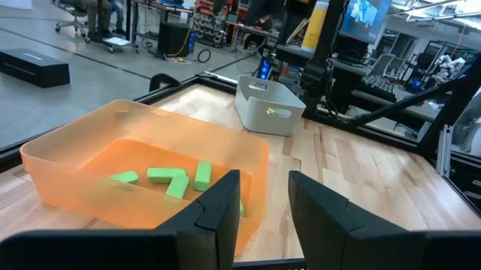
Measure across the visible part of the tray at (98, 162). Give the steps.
True size: about 25.0 cm
Edges: (34, 138), (266, 201)
Size in the image = sqrt((266 - 34)^2 + (201 - 138)^2) = 240 px
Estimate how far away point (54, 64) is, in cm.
197.9
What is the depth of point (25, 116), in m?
1.549
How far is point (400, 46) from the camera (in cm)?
306.8
